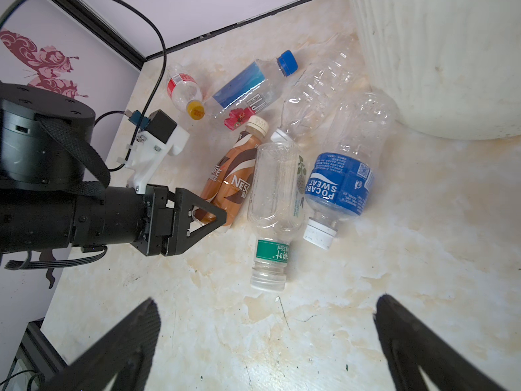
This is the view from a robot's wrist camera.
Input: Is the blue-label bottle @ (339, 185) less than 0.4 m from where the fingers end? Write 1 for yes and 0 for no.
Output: 1
